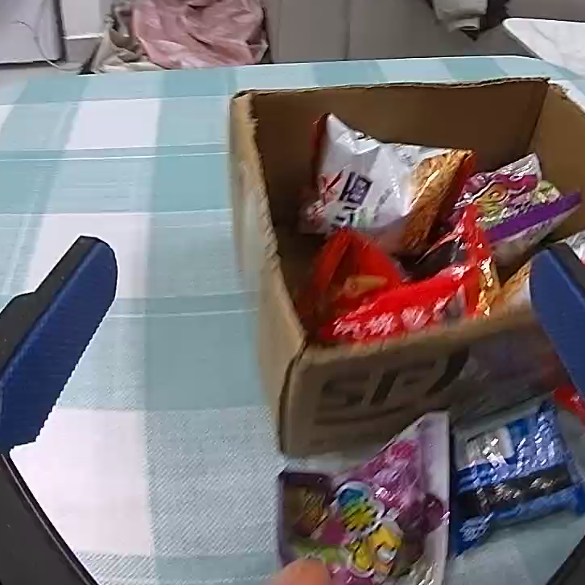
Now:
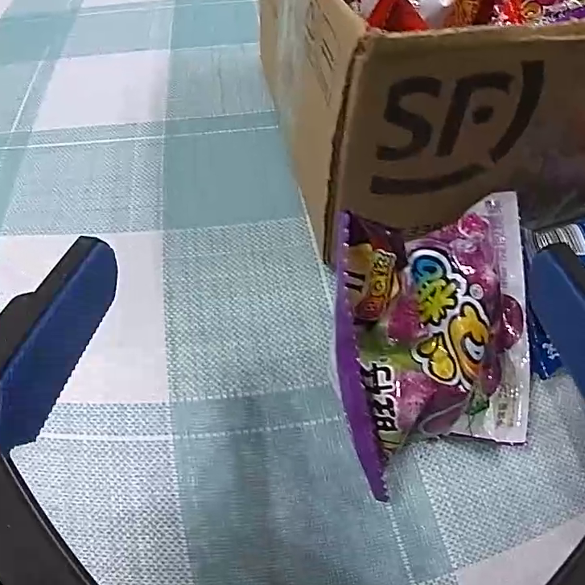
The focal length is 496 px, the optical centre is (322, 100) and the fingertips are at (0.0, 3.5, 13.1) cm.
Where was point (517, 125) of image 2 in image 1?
[447, 378]
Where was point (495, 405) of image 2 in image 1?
[416, 571]
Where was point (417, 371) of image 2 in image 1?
[341, 565]
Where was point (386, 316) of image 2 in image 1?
[317, 531]
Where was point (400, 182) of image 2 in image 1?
[340, 418]
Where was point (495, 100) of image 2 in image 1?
[422, 374]
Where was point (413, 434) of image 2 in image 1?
out of view
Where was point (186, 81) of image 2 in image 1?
[165, 252]
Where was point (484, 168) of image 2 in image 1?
[416, 403]
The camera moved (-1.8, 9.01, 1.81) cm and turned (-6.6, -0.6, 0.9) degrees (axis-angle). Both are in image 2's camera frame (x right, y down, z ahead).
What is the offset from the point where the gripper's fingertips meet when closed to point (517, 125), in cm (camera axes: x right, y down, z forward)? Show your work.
In image 1: (447, 378)
Lens distortion: too large to triangulate
Estimated depth ≈ 18.4 cm
Right of the camera ≈ 7.7 cm
Down from the camera ≈ 1.0 cm
Offset = (right, down, depth) − fingertips = (7.7, 1.0, 18.4) − (0.0, 3.5, 13.1) = (7.7, -2.5, 5.3) cm
Between the fingers? no
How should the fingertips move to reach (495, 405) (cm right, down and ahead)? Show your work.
In image 1: (416, 571)
Lens distortion: too large to triangulate
Estimated depth ≈ 16.0 cm
Right of the camera ≈ 6.8 cm
Down from the camera ≈ 12.1 cm
Offset = (right, down, depth) − fingertips = (6.8, 12.1, 16.0) − (0.0, 3.5, 13.1) = (6.8, 8.6, 2.9) cm
Between the fingers? no
